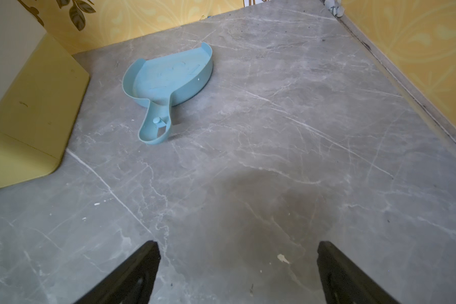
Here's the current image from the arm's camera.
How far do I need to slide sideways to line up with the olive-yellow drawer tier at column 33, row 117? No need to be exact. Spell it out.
Left twenty-five centimetres.
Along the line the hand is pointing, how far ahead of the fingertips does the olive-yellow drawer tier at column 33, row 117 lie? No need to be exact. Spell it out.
Fourteen centimetres.
